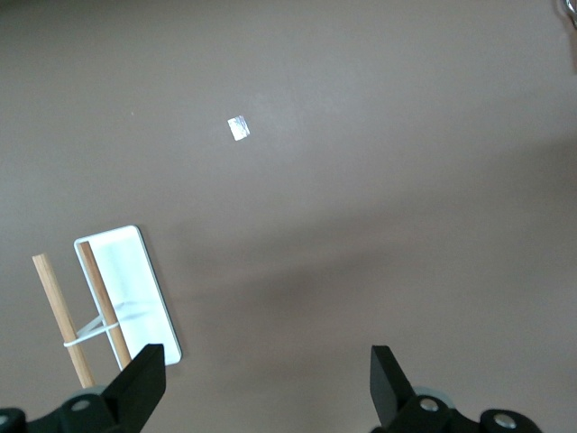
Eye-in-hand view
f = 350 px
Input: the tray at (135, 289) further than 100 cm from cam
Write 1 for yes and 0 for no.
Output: 0
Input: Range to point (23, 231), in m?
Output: approx. 0.548 m
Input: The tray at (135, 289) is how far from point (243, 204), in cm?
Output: approx. 22.2 cm
